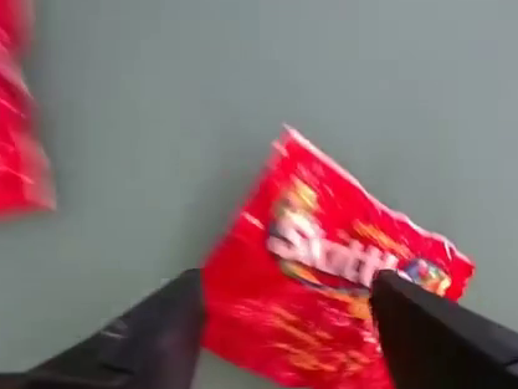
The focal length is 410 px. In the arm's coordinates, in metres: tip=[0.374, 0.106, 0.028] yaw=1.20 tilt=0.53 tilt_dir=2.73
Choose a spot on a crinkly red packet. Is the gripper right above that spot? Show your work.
Crinkly red packet: pixel (316, 235)
Where the gripper would land: (292, 295)
Offset right in the image: about 0.007 m
Offset up in the image: about 0.019 m
Image right, in the arm's axes = (cos(yaw), sin(yaw)) = (cos(1.20), sin(1.20)) = (0.362, 0.932)
Image up, in the arm's axes = (-sin(yaw), cos(yaw)) = (-0.932, 0.362)
Move = offset right * image right + offset up * image up = 0.007 * (0.362, 0.932) + 0.019 * (-0.932, 0.362) = (-0.015, 0.013) m
Target = tip + move = (0.374, 0.106) + (-0.015, 0.013) = (0.359, 0.119) m
Length of the move = sqrt((-0.015)^2 + 0.013^2) = 0.01985 m
Lined up (within 0.02 m)? 0.01985 < 0.02, so yes
